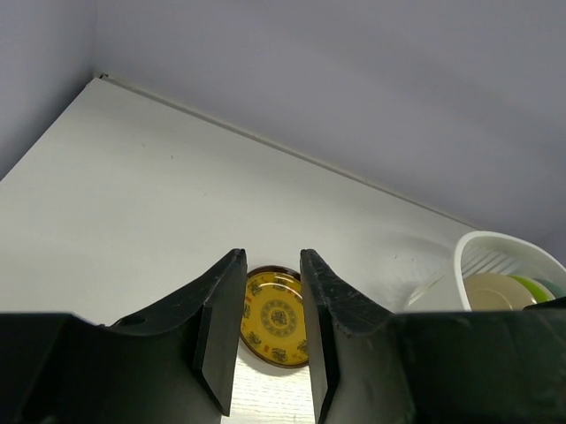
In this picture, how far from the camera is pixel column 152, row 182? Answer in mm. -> The depth is 543mm.
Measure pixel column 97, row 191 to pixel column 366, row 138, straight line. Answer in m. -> Best guess: 0.54m.
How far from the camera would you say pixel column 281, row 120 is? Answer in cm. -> 73cm, roughly.
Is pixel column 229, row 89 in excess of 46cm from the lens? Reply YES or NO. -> YES.
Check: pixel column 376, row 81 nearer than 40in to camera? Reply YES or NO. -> YES.
